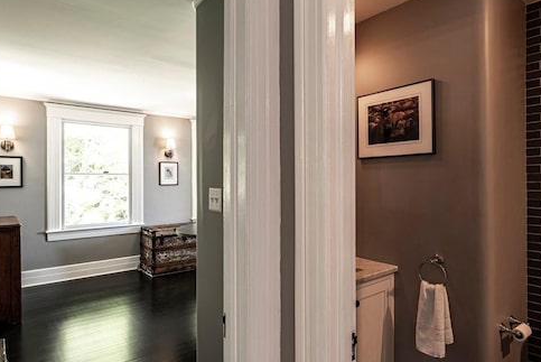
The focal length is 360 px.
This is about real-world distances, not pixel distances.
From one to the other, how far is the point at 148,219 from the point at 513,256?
16.0 ft

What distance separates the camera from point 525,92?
2.04 meters

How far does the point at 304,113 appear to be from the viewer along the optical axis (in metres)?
1.02

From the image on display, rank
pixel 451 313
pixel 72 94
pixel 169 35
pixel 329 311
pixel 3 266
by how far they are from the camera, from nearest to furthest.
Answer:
1. pixel 329 311
2. pixel 451 313
3. pixel 169 35
4. pixel 3 266
5. pixel 72 94

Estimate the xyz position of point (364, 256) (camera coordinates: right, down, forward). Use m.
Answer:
(0.61, 0.48, 2.28)

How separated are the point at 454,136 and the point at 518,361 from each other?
1311 mm

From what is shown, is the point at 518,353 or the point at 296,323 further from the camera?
the point at 518,353

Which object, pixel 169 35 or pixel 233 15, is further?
pixel 169 35

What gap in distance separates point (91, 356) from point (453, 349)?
102 inches

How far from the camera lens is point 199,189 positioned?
1.90 m

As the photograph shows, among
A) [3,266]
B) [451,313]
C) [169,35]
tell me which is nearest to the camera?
[451,313]

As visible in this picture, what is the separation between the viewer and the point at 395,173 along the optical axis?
2.10m

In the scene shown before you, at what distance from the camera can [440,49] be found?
6.19 ft

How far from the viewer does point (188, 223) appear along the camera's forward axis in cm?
579

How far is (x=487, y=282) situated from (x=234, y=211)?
141 cm

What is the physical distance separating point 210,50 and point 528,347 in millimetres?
2437

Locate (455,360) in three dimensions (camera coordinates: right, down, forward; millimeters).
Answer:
(972, 942, 1826)

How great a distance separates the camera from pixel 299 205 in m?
1.03

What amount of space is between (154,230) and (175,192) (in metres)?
0.88

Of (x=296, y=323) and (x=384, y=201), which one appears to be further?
(x=384, y=201)

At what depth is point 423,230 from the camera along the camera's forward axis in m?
1.96

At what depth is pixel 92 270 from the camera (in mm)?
5104

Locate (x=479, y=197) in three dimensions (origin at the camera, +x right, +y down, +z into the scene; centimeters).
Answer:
(103, 8, 173)
